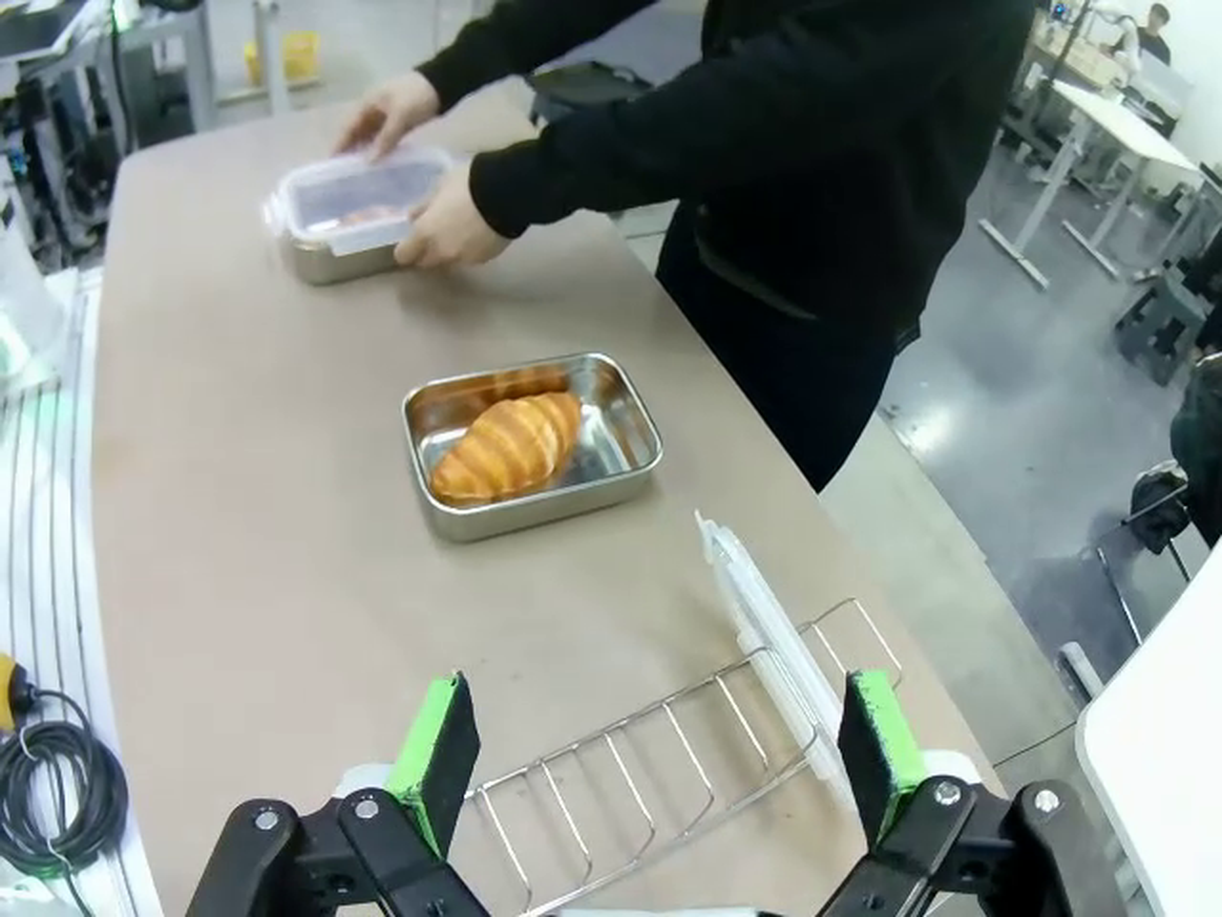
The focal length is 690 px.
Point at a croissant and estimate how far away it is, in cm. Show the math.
Pixel: (524, 438)
Edge pixels: (435, 466), (578, 430)
Span in the image = √((578 − 435)² + (466 − 430)²) = 147 px
True span ≈ 12.1 cm
Distance = focal length × true span ÷ span in the image = 690 × 12.1 ÷ 147 = 56.8 cm
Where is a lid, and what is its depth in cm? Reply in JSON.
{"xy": [350, 205], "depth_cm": 71.2}
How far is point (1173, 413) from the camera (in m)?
2.283
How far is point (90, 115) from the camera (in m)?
1.783
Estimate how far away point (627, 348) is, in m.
0.665
